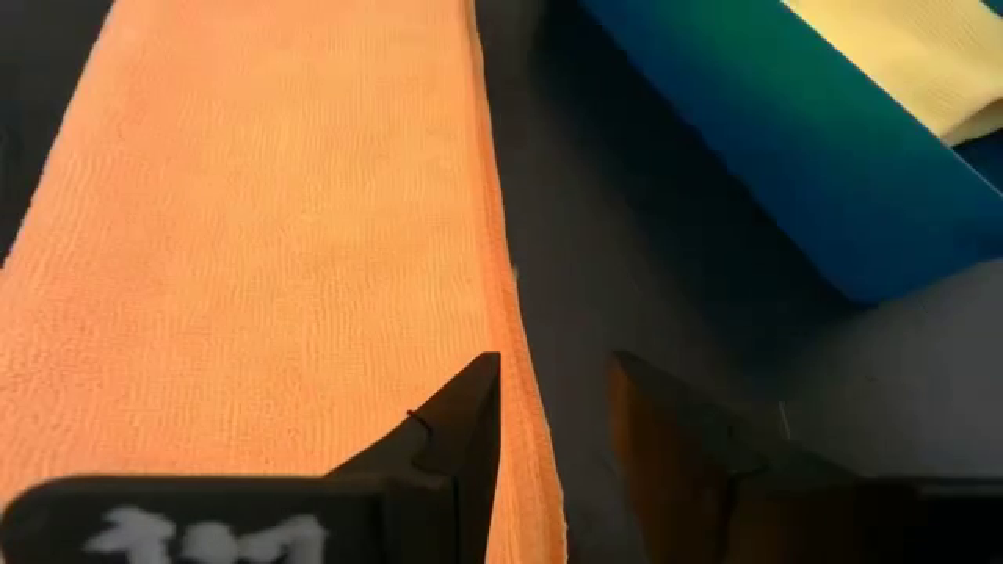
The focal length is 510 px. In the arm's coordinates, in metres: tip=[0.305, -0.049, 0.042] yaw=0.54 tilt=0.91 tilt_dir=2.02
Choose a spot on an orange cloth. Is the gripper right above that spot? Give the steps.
Orange cloth: pixel (259, 287)
Where the gripper would land: (518, 433)
Error right in the picture ≈ -0.087 m
Error up in the picture ≈ 0.045 m
Picture right, in the arm's axes = (cos(yaw), sin(yaw)) = (cos(0.54), sin(0.54)) = (0.858, 0.514)
Picture up, in the arm's axes = (-sin(yaw), cos(yaw)) = (-0.514, 0.858)
Move = error right × picture right + error up × picture up = -0.087 × (0.858, 0.514) + 0.045 × (-0.514, 0.858) = (-0.098, -0.006) m
New position = tip + move = (0.305, -0.049) + (-0.098, -0.006) = (0.207, -0.055) m
Length of the move = √((-0.098)² + (-0.006)²) = 0.098 m
Lined up (within 0.02 m)? 0.098 ≥ 0.02, so no
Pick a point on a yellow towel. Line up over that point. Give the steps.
Yellow towel: pixel (925, 44)
Where the gripper would land: (518, 433)
Error right in the picture ≈ 0.209 m
Error up in the picture ≈ 0.197 m
Picture right, in the arm's axes = (cos(yaw), sin(yaw)) = (cos(0.54), sin(0.54)) = (0.858, 0.514)
Picture up, in the arm's axes = (-sin(yaw), cos(yaw)) = (-0.514, 0.858)
Move = error right × picture right + error up × picture up = 0.209 × (0.858, 0.514) + 0.197 × (-0.514, 0.858) = (0.078, 0.276) m
New position = tip + move = (0.305, -0.049) + (0.078, 0.276) = (0.383, 0.227) m
Length of the move = √(0.078² + 0.276²) = 0.287 m
Lined up before the move (within 0.02 m)? 0.287 ≥ 0.02, so no
